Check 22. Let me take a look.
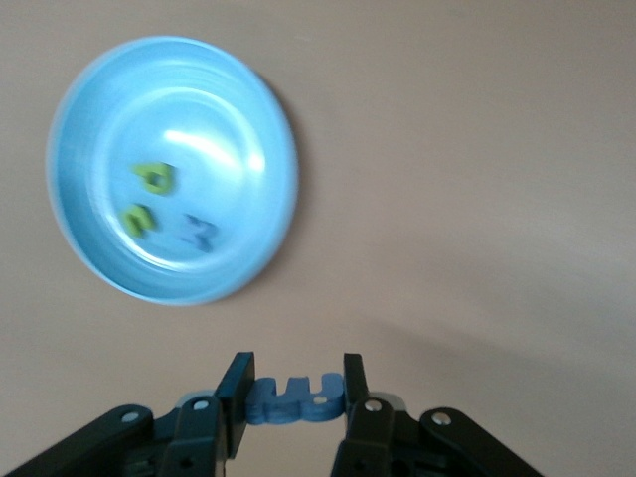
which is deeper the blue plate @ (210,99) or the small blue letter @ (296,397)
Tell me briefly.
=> I'd go with the blue plate.
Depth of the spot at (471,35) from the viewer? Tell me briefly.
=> Roughly 26.3 cm.
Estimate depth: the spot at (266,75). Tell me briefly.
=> About 28.9 cm from the camera.
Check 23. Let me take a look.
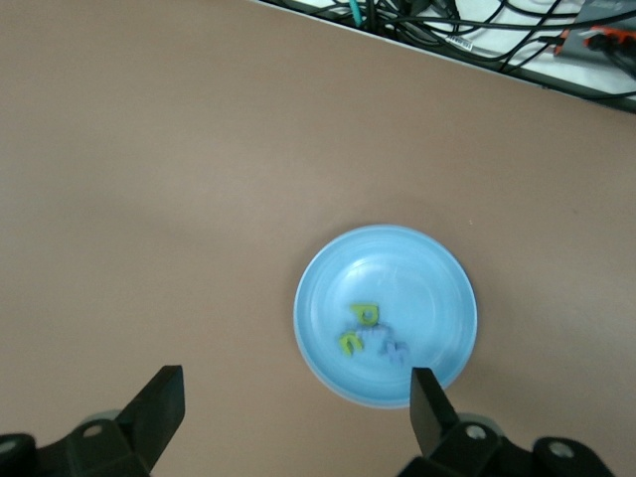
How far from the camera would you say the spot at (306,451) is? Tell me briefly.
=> It's roughly 46.1 cm from the lens.
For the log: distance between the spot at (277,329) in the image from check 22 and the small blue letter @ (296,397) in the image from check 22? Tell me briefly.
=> That's roughly 17.2 cm.
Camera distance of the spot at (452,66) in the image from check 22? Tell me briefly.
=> 26.8 cm.
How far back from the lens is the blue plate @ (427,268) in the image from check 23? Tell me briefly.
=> About 43.4 cm from the camera.
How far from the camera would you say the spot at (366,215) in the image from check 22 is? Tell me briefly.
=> Looks like 28.8 cm.
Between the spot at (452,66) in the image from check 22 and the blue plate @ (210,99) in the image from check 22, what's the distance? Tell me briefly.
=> My estimate is 17.9 cm.
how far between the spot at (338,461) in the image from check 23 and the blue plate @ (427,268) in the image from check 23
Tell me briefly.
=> My estimate is 25.3 cm.
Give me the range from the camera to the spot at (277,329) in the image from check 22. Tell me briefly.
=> I'd say 31.0 cm.
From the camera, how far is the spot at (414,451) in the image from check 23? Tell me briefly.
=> Depth: 44.5 cm.
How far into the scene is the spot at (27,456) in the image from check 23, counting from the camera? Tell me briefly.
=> About 9.7 cm from the camera.
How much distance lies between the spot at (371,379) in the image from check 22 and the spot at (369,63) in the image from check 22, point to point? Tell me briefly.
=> Best guess: 23.8 cm.
